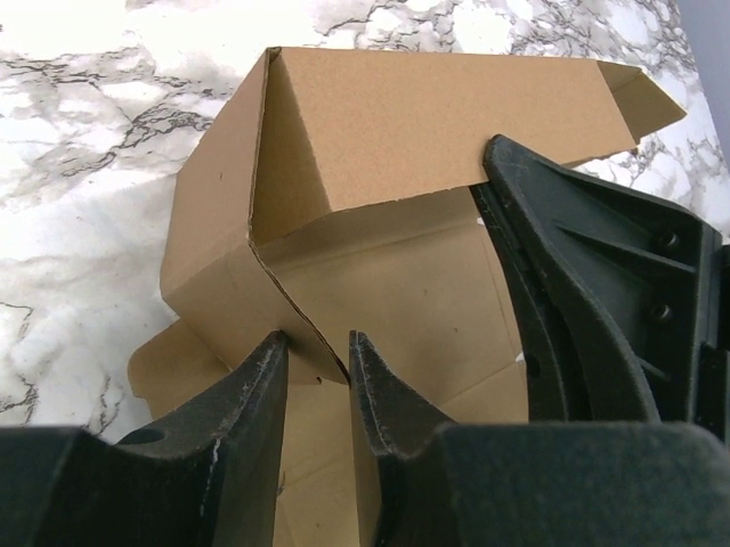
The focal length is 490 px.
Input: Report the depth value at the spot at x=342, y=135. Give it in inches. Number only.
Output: 5.6
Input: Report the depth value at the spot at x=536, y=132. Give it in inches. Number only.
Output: 7.8
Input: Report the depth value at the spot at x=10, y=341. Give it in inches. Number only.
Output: 6.3
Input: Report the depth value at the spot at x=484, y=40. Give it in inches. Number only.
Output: 13.7
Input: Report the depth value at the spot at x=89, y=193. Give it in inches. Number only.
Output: 7.1
